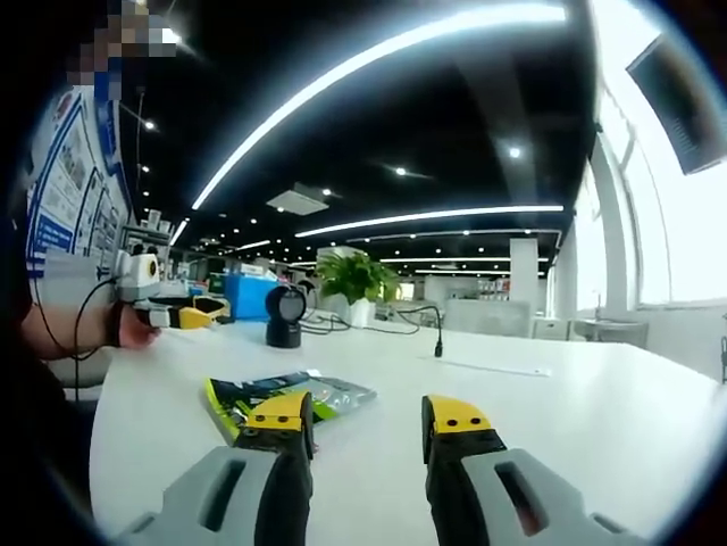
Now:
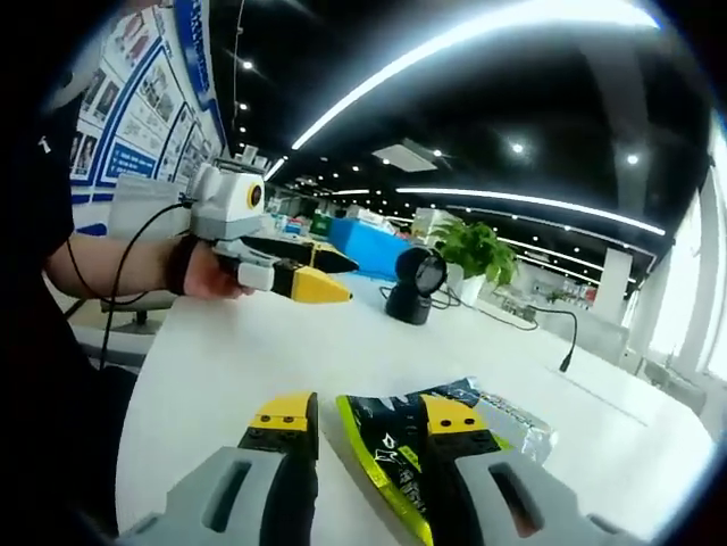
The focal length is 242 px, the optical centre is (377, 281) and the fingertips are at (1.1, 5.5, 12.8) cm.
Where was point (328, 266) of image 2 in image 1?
[206, 308]
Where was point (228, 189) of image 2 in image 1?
[136, 266]
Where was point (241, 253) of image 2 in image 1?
[149, 306]
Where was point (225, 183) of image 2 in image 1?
[134, 262]
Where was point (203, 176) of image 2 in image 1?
[121, 259]
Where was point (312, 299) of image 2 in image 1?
[193, 326]
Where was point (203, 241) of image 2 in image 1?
[127, 303]
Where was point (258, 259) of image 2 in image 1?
[159, 308]
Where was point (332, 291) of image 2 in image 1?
[203, 319]
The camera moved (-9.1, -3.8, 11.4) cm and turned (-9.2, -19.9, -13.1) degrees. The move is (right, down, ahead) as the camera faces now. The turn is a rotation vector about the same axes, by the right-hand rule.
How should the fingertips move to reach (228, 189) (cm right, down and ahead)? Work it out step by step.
Same point in image 1: (136, 266)
Lens distortion: too large to triangulate
Depth by eye ~ 17.4 cm
Right of the camera ~ -13.2 cm
Down from the camera ~ -8.2 cm
From the fingertips = (right, down, depth) - fingertips = (-13.2, -8.2, 17.4) - (1.1, 5.5, 12.8) = (-14.3, -13.7, 4.6) cm
Between the fingers? no
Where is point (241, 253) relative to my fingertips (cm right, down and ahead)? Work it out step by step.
Same point in image 1: (149, 306)
Lens distortion: too large to triangulate
Depth by eye ~ 18.2 cm
Right of the camera ~ -11.6 cm
Down from the camera ~ -2.4 cm
From the fingertips = (right, down, depth) - fingertips = (-11.6, -2.4, 18.2) - (1.1, 5.5, 12.8) = (-12.7, -7.9, 5.4) cm
Between the fingers? no
